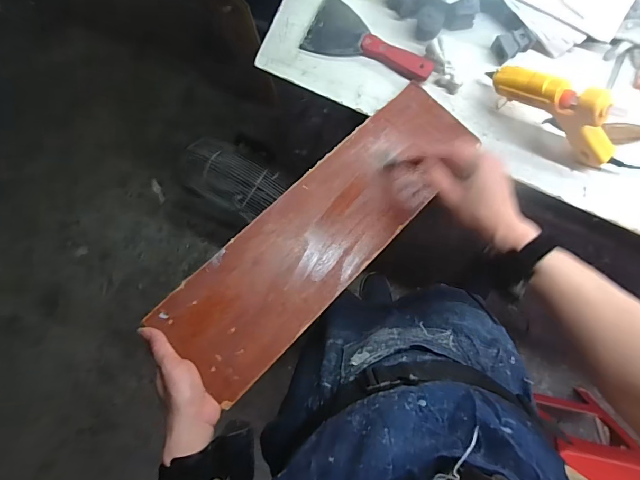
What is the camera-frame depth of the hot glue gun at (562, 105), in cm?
55.9
